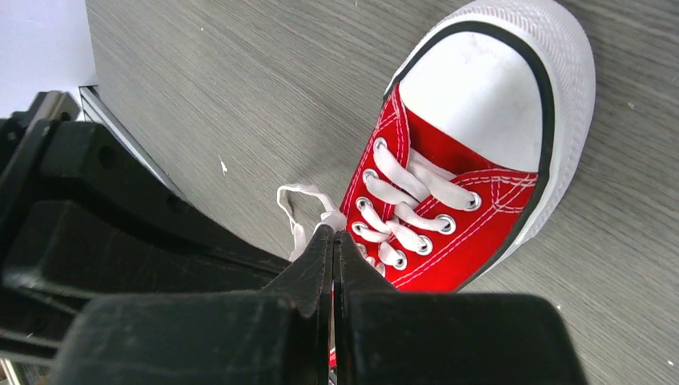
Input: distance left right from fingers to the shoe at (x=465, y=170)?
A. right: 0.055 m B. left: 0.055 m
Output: A
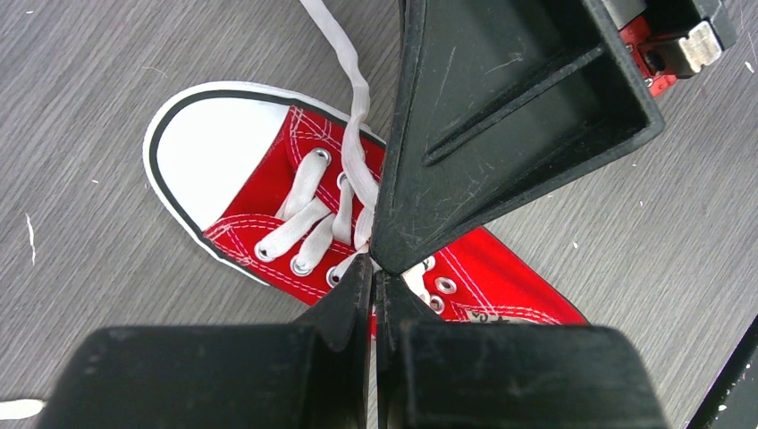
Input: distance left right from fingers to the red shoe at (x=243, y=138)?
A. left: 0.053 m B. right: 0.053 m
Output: A
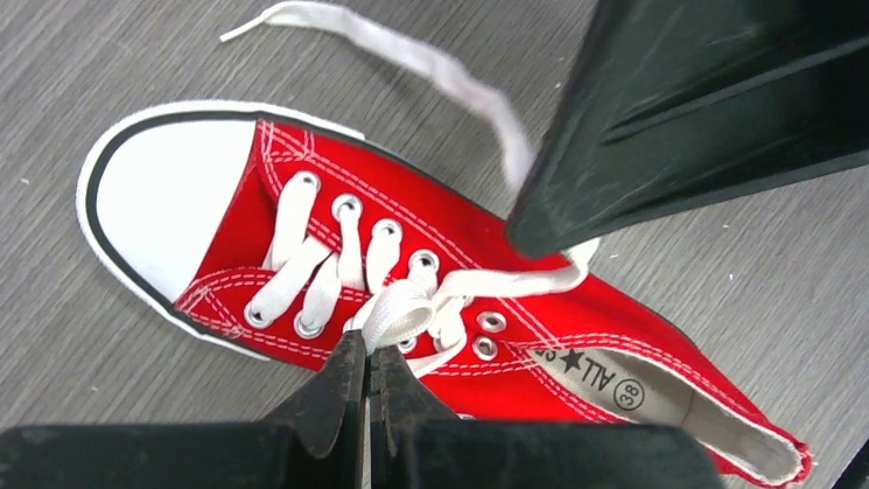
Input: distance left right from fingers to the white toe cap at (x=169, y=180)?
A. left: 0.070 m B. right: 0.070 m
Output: A
